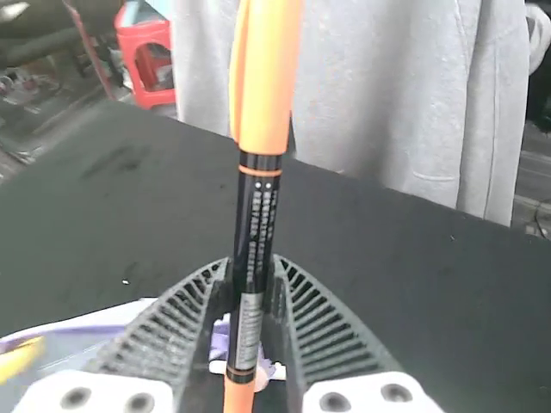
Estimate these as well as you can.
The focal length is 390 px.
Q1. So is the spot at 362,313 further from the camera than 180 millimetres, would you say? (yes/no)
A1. Yes

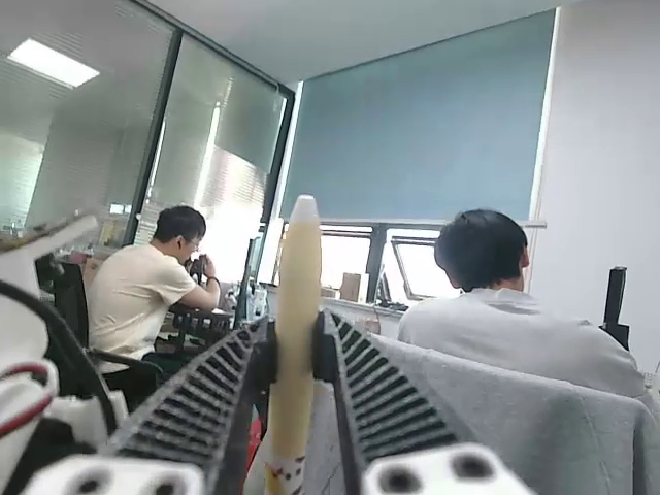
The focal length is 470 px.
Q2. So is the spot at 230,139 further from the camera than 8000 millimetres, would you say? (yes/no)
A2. No

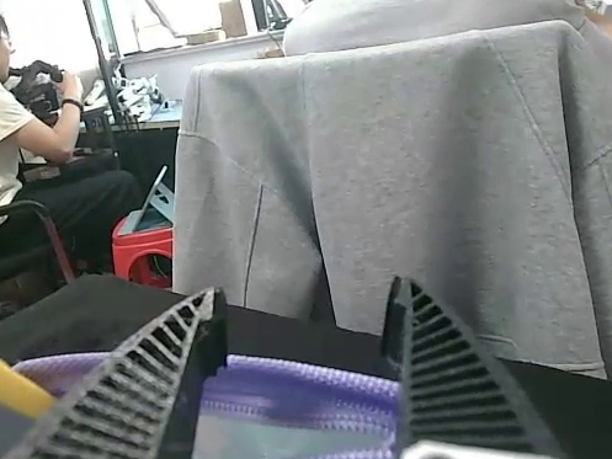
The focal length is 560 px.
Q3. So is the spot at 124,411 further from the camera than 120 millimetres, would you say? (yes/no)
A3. No

